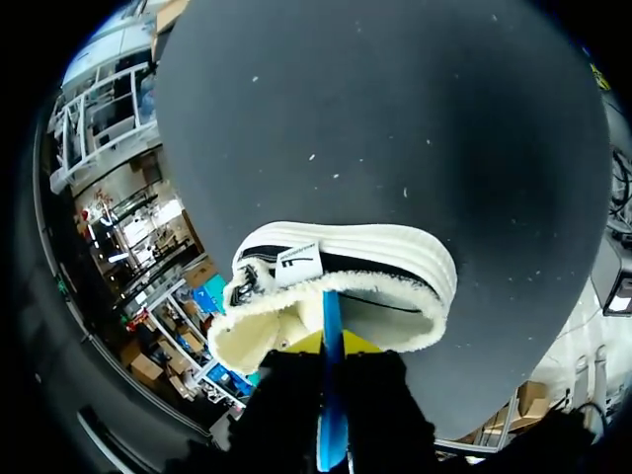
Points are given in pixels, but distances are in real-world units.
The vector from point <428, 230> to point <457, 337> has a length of 11.0cm.
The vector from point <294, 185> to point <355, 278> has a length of 10.5cm.
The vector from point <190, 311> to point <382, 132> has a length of 281.1cm.
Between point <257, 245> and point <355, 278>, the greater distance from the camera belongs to point <257, 245>.
